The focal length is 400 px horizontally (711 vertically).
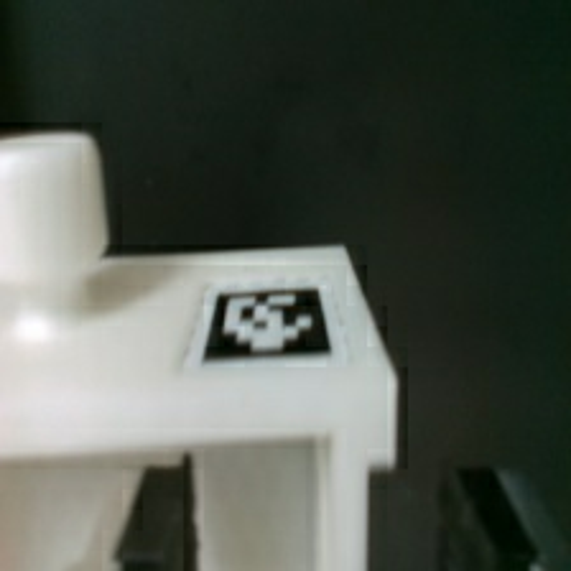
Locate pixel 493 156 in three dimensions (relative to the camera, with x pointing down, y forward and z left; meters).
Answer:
(-0.025, 0.142, -0.072)

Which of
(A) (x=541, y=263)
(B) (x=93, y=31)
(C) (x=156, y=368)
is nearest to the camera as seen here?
(C) (x=156, y=368)

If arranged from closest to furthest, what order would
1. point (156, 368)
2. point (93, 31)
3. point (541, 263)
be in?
point (156, 368), point (93, 31), point (541, 263)

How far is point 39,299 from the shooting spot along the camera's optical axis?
63 mm

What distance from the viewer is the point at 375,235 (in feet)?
0.480

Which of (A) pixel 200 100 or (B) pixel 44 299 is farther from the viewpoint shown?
(A) pixel 200 100

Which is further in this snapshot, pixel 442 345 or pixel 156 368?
pixel 442 345

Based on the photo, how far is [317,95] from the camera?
0.448 feet

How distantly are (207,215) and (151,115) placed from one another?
0.026m

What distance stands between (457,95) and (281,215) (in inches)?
2.54

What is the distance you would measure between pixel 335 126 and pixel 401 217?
0.101 feet

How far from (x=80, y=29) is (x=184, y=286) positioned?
84 millimetres

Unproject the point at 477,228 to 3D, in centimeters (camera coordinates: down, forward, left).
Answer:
(-1.1, 14.7, -6.9)

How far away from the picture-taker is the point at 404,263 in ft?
0.488

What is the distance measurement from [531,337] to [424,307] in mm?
43

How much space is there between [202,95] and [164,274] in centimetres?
6.2

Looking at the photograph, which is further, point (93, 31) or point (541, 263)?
point (541, 263)

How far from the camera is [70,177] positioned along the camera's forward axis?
0.063 meters

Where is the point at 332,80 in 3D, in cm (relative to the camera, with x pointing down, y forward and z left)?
(-3.8, 13.6, -1.5)

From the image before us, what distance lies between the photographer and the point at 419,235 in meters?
0.147

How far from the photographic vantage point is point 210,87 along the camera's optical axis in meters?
0.135

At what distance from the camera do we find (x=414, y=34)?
0.134 meters

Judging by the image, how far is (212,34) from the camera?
0.432 feet
